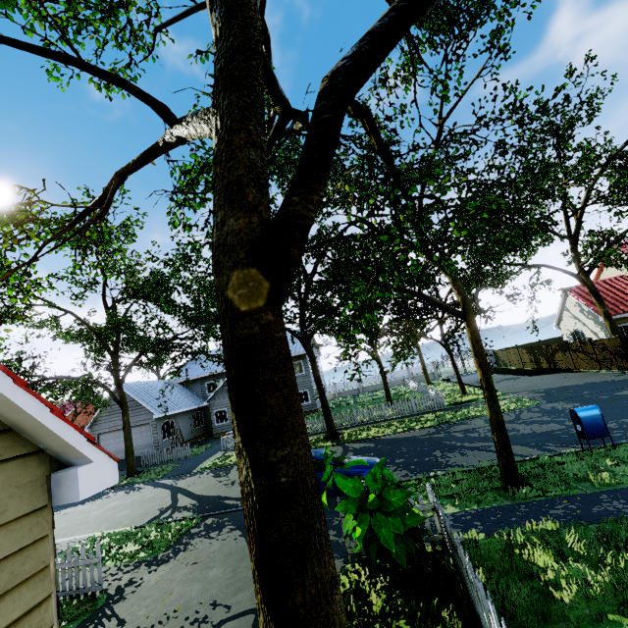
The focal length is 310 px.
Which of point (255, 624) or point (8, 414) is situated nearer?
point (8, 414)

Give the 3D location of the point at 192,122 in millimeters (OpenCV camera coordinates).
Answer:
(-1137, -1799, 2945)

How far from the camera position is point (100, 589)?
7.22 m

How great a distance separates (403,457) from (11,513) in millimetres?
12644

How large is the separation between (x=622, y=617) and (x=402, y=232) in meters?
5.68

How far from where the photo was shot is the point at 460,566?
15.7ft

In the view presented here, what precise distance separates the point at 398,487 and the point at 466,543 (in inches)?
76.5

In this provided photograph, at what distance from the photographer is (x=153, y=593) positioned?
6922 millimetres

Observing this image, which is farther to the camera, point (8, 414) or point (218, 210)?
point (8, 414)

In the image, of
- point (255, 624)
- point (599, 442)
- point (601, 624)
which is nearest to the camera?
point (601, 624)

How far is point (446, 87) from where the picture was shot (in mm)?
8039

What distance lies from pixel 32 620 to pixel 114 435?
28865mm

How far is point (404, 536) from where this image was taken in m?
5.16

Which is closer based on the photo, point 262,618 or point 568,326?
point 262,618

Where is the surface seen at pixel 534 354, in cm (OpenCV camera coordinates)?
(2179, 403, 3106)

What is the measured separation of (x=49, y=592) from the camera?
280 cm

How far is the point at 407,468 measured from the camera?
1153cm

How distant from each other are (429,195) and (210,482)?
16.6 meters

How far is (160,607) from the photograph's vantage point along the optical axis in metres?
6.31

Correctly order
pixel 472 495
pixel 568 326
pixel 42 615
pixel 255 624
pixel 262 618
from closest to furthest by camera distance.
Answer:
pixel 262 618
pixel 42 615
pixel 255 624
pixel 472 495
pixel 568 326

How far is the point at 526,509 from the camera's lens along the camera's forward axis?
7062 mm

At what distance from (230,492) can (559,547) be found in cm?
1162

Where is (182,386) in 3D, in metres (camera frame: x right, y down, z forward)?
(-14.28, 7.80, 33.97)
